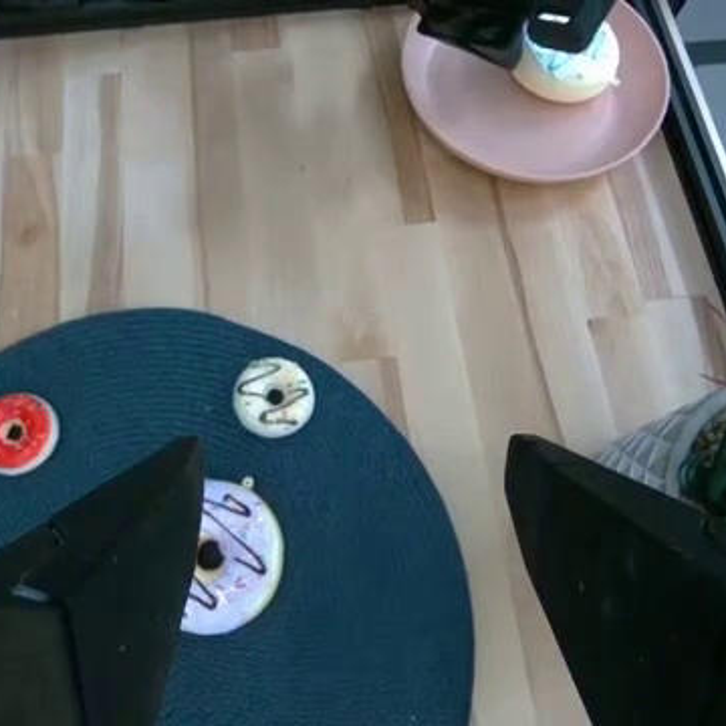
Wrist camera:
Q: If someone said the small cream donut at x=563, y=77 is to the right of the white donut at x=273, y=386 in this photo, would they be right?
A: Yes
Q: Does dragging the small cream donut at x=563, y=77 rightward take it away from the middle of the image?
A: Yes
